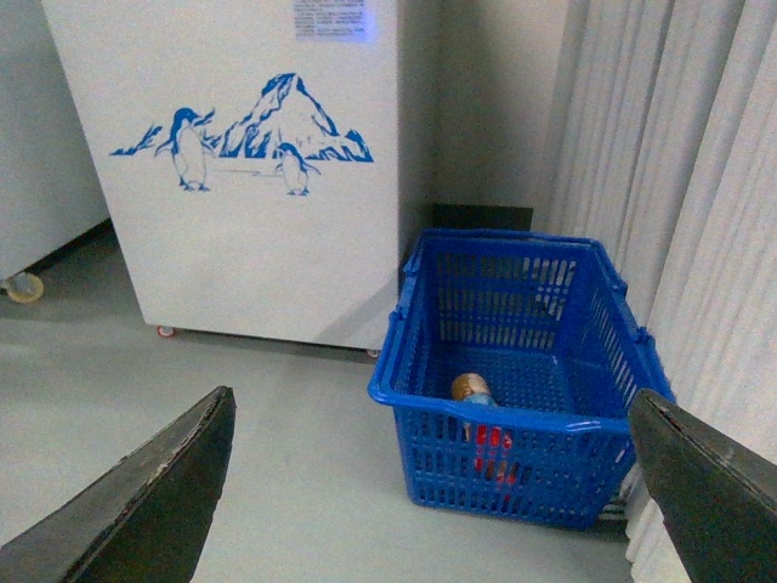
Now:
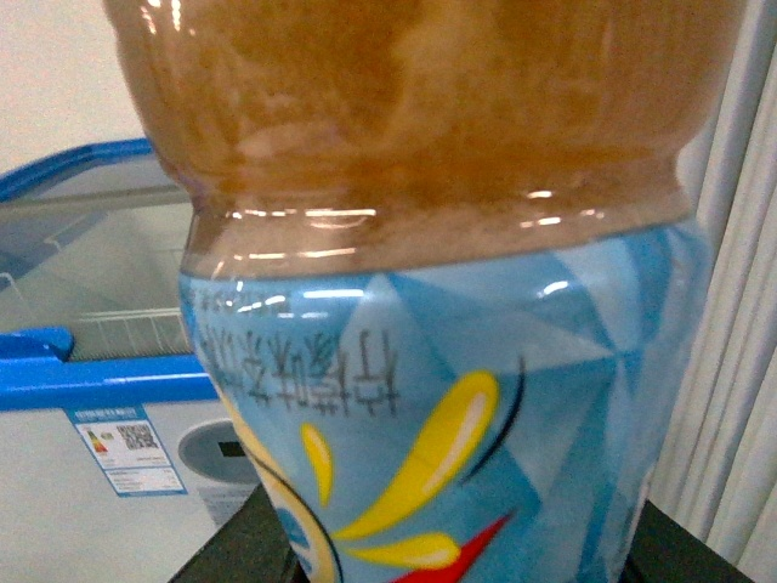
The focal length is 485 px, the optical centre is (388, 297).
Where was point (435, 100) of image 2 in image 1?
out of view
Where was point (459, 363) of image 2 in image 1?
out of view
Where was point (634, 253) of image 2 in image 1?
out of view
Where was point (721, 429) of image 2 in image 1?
out of view
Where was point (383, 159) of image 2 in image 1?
out of view
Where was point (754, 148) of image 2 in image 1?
out of view
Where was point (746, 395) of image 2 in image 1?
out of view
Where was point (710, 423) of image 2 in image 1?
out of view
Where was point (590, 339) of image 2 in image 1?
out of view
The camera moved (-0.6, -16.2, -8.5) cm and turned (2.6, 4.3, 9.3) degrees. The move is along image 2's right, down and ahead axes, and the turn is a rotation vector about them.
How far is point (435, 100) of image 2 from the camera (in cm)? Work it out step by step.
Same point in image 1: out of view, so can't triangulate
Depth: about 5.8 cm
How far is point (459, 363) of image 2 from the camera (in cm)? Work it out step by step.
Same point in image 1: out of view, so can't triangulate
Depth: about 5.6 cm
